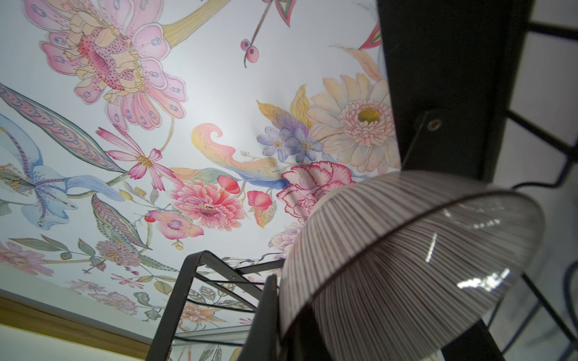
The depth at pixel [202, 109] is 23 cm.
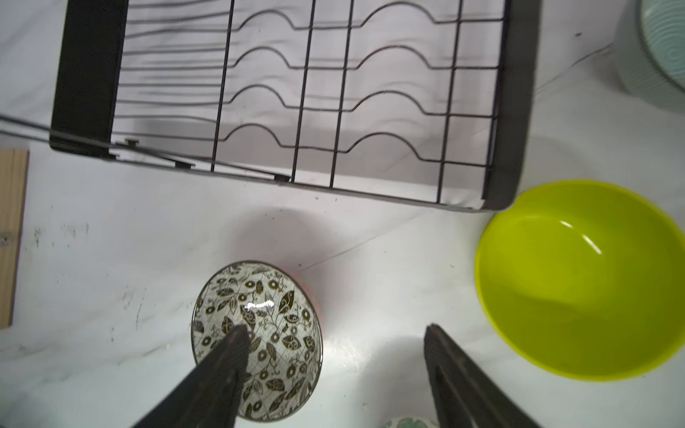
The depth at pixel [218, 169] is 27 cm.
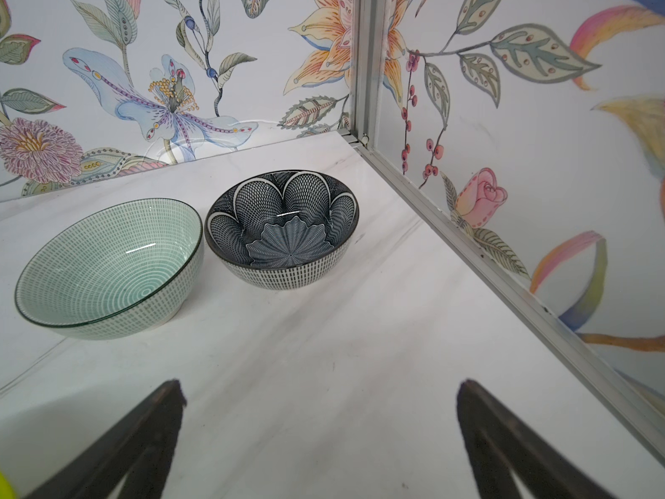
The depth at pixel [506, 174] is 28 cm.
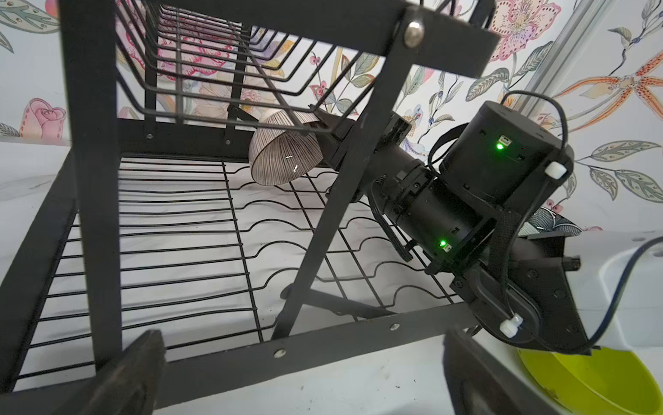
The depth at pixel [51, 42] is 32 cm.
